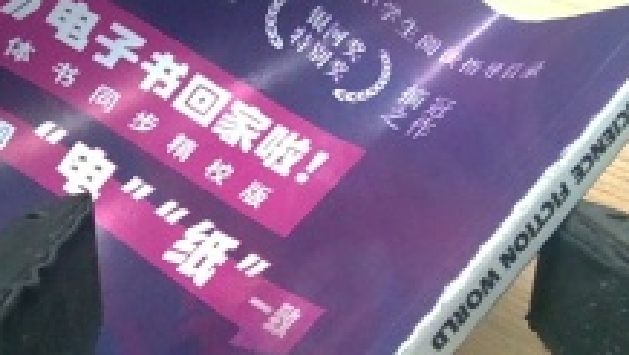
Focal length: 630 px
quick check: the spot at (465, 76) or the spot at (284, 76) closer to cam?
(1) the spot at (284, 76)
(2) the spot at (465, 76)
2
Check: the spot at (315, 186) nearer than 8.3 centimeters to camera?
(1) No
(2) Yes
1
Where along the depth axis is the spot at (67, 59), counting from the camera?
(1) 8 centimeters
(2) 13 centimeters
(3) 6 centimeters
(4) 4 centimeters
2
Estimate the true distance between the spot at (465, 76) and the spot at (38, 154).
(1) 28 centimeters
(2) 9 centimeters
(3) 16 centimeters
(4) 51 centimeters
2
Camera distance of the spot at (38, 154)?
(1) 8 centimeters
(2) 13 centimeters
(3) 21 centimeters
(4) 5 centimeters
2
In this picture, how far from the camera is the spot at (506, 171)?
(1) 9 centimeters
(2) 18 centimeters
1
Compute the depth of the spot at (416, 180) in camera coordinates.
(1) 4 centimeters
(2) 10 centimeters
2
For the log: distance between the spot at (284, 76) and the spot at (315, 186)?
(1) 2 centimeters
(2) 6 centimeters
(3) 4 centimeters
3
